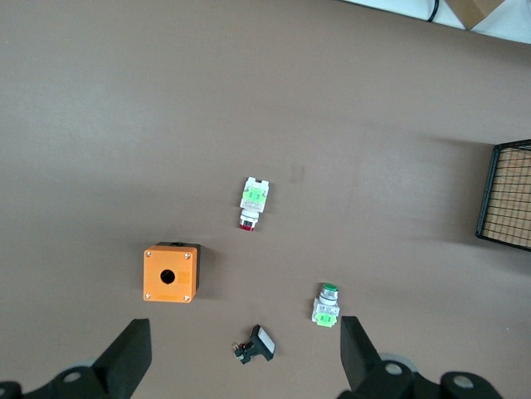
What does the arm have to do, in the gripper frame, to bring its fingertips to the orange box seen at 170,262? 13.4 cm to the left; 5.2 cm down; 30.6 cm forward
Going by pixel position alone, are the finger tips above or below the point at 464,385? above
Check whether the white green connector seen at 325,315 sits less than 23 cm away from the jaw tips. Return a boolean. false
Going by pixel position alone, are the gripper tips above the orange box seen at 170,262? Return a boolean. false
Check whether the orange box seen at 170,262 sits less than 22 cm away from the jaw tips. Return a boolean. false
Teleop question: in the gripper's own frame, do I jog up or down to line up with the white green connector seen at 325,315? down
